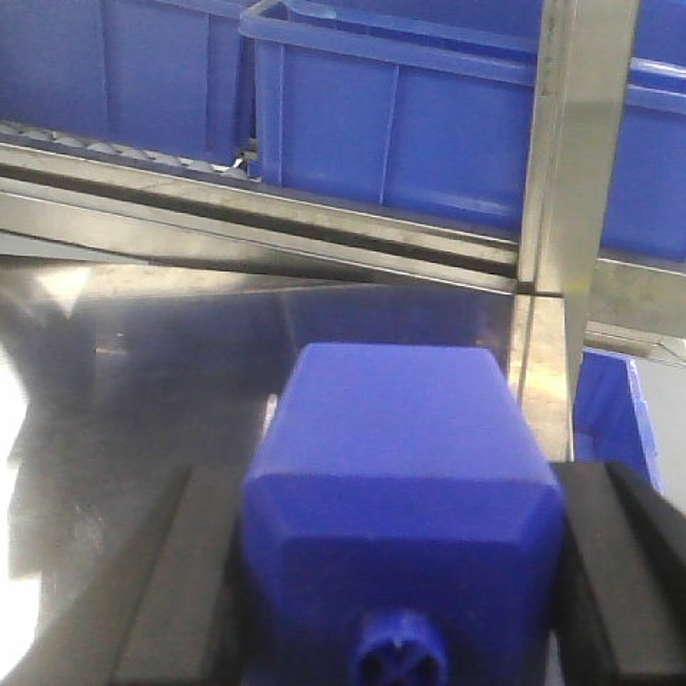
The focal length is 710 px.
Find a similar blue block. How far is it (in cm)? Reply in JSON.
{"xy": [403, 503], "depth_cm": 9.1}
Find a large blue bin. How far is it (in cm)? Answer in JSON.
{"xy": [152, 75], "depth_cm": 68.9}
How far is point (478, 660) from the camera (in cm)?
9.6
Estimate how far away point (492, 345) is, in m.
0.55
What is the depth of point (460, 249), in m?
0.65
